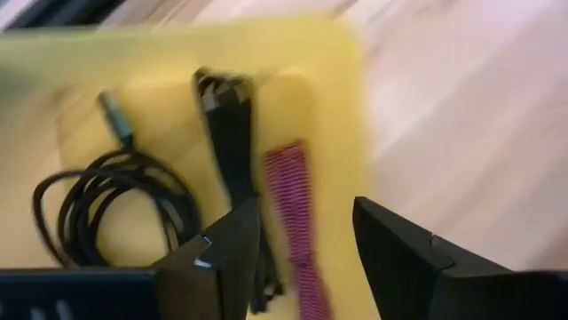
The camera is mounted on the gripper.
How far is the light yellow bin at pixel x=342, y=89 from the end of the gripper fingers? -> The light yellow bin at pixel x=342, y=89 is 110mm away.
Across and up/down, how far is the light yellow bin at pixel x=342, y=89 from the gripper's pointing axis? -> You'd move 27mm to the right and 36mm up.
